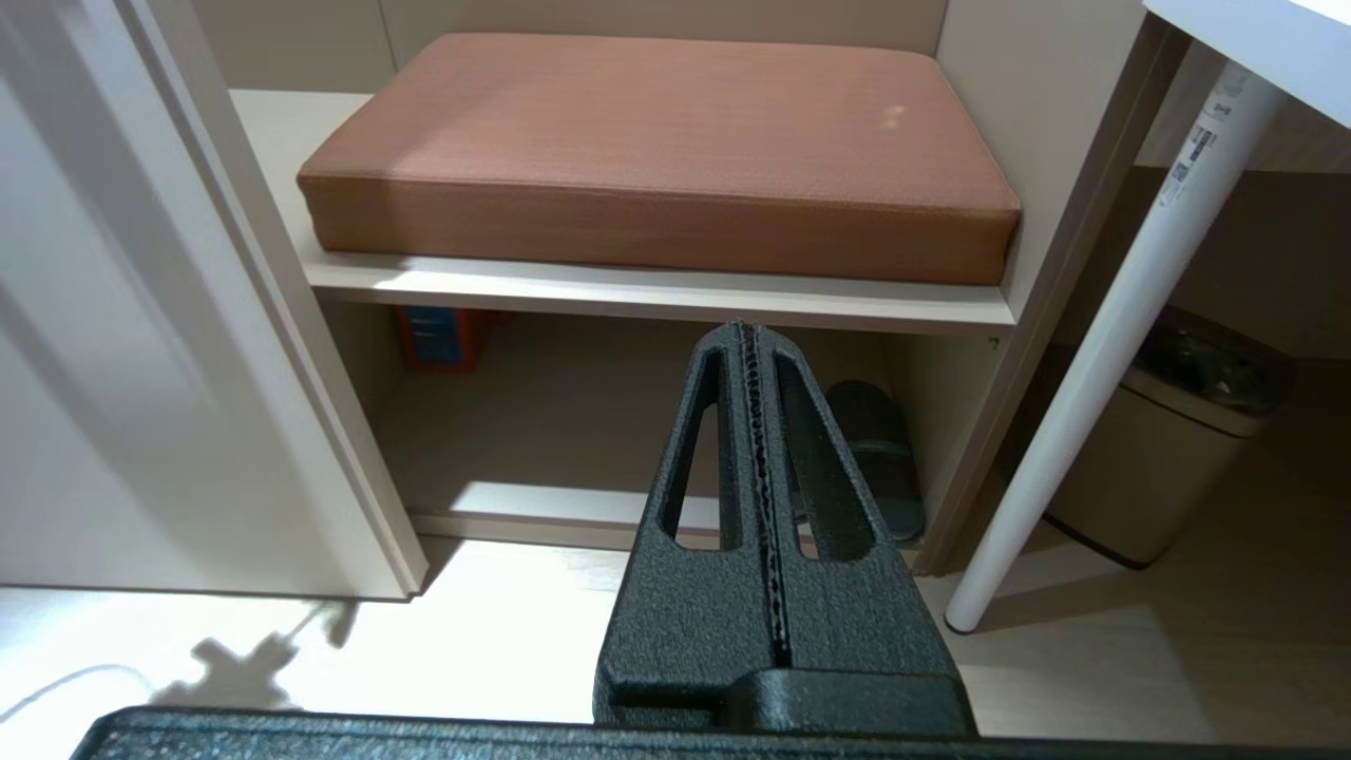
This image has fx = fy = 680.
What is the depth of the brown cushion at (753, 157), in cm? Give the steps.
Physical size ≈ 65.7 cm
Edges: (332, 135), (999, 170)
Apparent size = √((999 − 332)² + (170 − 135)²) = 668 px
Distance from the camera = focal length × physical size ÷ apparent size = 680 × 65.7 ÷ 668 = 66.9 cm
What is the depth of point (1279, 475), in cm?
102.3
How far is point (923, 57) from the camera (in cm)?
88.0
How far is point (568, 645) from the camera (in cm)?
82.4
